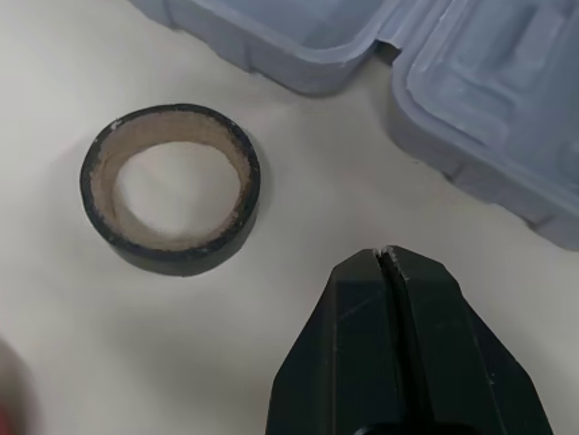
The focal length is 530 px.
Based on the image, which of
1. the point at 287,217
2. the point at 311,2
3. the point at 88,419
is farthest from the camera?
the point at 311,2

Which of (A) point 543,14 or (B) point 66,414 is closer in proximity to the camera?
(B) point 66,414

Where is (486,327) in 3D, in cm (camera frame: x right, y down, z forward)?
(2.6, 1.5, 6.8)

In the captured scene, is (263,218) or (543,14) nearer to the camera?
(263,218)

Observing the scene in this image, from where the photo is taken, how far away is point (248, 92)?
153 mm

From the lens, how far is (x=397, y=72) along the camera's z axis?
0.468ft

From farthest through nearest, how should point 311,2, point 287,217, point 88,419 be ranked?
point 311,2, point 287,217, point 88,419

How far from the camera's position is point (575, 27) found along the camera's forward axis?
0.164 meters

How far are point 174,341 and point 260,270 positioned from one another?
2.7 centimetres

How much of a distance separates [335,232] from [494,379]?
0.080 metres

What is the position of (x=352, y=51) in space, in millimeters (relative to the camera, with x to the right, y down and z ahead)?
(17, -45, 143)

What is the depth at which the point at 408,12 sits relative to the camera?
0.153 meters

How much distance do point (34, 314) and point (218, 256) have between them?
0.045 m

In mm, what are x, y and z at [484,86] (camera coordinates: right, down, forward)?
(57, -39, 151)

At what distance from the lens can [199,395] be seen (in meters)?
0.123

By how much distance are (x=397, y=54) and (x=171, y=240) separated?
0.082 meters

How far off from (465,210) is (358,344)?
89 millimetres

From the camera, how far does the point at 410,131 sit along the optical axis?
0.139 meters

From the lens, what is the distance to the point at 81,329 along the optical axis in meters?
0.127

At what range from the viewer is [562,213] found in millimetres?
129

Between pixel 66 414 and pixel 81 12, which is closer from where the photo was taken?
pixel 66 414

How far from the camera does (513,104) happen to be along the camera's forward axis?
0.494 feet

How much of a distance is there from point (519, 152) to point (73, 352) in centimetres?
12.7
